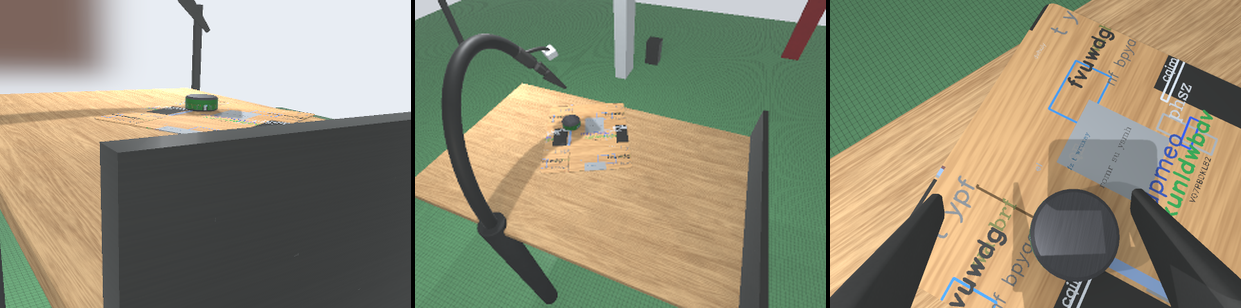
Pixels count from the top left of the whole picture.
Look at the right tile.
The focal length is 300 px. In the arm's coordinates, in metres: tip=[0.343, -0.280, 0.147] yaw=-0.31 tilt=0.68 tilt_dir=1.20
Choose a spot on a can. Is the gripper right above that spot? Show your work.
Can: pixel (1074, 234)
Going straight down, the gripper lands at: (1028, 227)
Gap right in the picture ≈ 0.043 m
Gap up in the picture ≈ -0.009 m
Picture right, in the arm's axes = (cos(yaw), sin(yaw)) = (cos(-0.31), sin(-0.31)) = (0.952, -0.305)
Picture up, in the arm's axes = (-sin(yaw), cos(yaw)) = (0.305, 0.952)
Move = gap right * picture right + gap up * picture up = 0.043 * (0.952, -0.305) + (-0.009) * (0.305, 0.952) = (0.038, -0.022) m
New position = tip + move = (0.343, -0.280) + (0.038, -0.022) = (0.381, -0.302) m
Distance to move = sqrt(0.038^2 + (-0.022)^2) = 0.044 m
Lined up (within 0.02 m)? 0.044 >= 0.02, so no
